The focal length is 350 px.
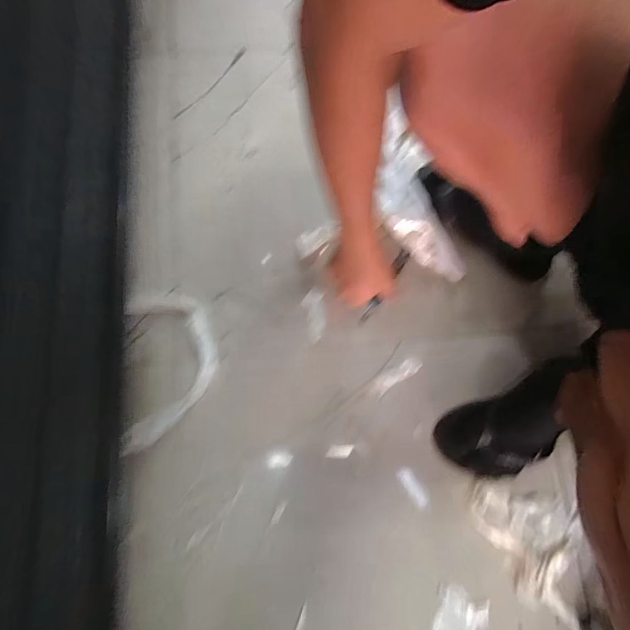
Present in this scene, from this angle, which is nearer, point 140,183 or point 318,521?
point 318,521

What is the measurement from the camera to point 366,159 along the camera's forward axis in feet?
1.11

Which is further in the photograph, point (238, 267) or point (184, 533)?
point (238, 267)

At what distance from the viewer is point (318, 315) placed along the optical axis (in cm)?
59.9

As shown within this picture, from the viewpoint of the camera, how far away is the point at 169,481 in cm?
52.5

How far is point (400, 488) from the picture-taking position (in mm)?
558

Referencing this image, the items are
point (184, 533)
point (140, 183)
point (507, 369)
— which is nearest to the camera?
point (184, 533)

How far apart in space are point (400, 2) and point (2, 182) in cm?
94.0

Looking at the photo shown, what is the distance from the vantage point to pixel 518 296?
1.990ft

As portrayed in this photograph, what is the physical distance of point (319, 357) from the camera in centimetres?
59.2

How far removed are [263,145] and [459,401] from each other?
0.57m

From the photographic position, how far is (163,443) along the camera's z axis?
0.54 metres

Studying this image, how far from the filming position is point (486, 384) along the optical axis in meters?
0.58

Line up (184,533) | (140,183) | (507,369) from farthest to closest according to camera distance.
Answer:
(140,183)
(507,369)
(184,533)

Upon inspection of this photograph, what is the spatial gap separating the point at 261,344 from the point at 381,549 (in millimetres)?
373

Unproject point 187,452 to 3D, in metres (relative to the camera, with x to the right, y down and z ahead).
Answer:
(-0.198, 0.212, 0.543)

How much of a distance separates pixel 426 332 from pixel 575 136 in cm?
34.1

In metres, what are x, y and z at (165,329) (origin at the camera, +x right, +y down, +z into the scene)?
(-0.250, 0.025, 0.585)

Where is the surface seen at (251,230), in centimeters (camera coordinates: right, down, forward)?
(-11.6, -15.4, 64.0)

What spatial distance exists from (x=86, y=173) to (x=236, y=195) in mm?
495

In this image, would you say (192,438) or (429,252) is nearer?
(192,438)

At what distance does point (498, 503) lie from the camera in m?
0.54

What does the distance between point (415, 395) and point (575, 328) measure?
0.987 ft
